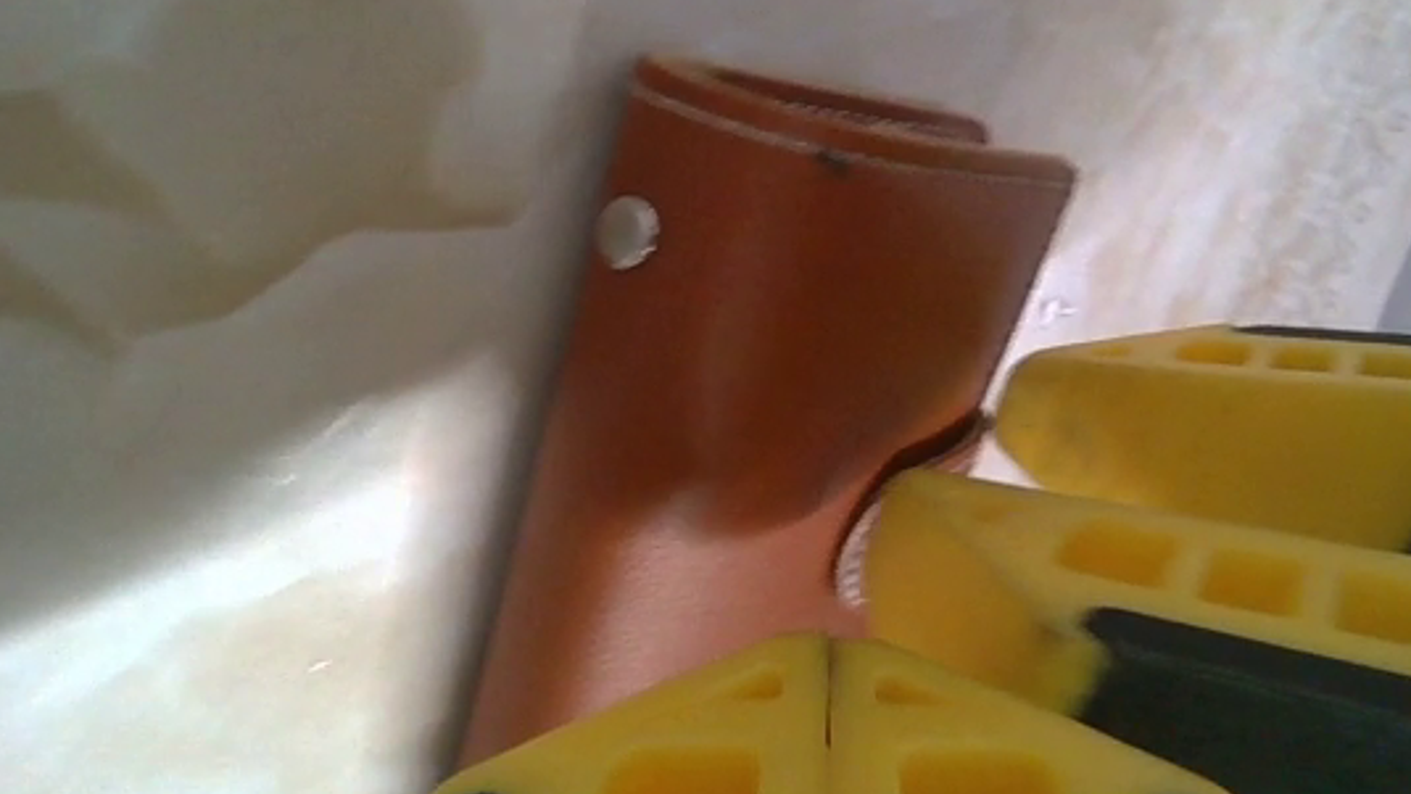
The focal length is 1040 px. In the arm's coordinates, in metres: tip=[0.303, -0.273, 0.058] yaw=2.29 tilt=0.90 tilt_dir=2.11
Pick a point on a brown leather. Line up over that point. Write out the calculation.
Brown leather: at (800, 346)
Spot straight below the gripper: (649, 560)
Gap right in the image ≈ 0.019 m
Gap up in the image ≈ 0.018 m
Image right, in the arm's axes = (cos(yaw), sin(yaw)) = (cos(2.29), sin(2.29)) = (-0.659, 0.752)
Image up, in the arm's axes = (-sin(yaw), cos(yaw)) = (-0.752, -0.659)
Move = gap right × image right + gap up × image up = 0.019 × (-0.659, 0.752) + 0.018 × (-0.752, -0.659) = (-0.026, 0.002) m
Goal = tip + move = (0.303, -0.273) + (-0.026, 0.002) = (0.277, -0.271) m
Distance to move = √((-0.026)² + 0.002²) = 0.026 m
Lined up before the move (within 0.02 m)? 0.026 ≥ 0.02, so no
